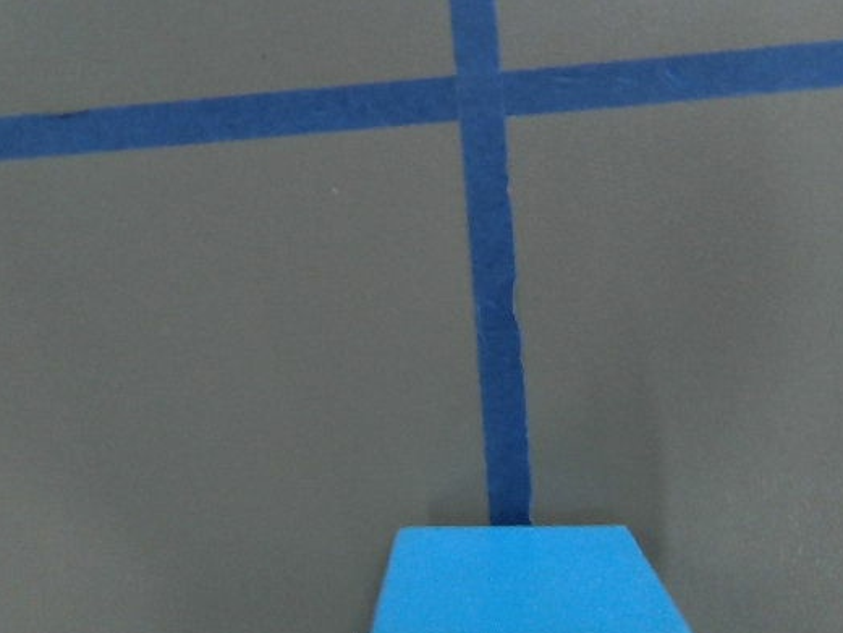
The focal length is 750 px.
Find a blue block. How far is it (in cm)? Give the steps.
Position in the image: (468, 591)
Edge pixels: (382, 591), (665, 591)
Size in pixels = 665 - 382 = 283 px
Real size ≈ 5.0 cm
Depth = focal length × real size / size in pixels = 750 × 5.0 / 283 = 13.3 cm
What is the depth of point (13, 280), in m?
0.175
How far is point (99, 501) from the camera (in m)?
0.175
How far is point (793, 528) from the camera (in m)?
0.166
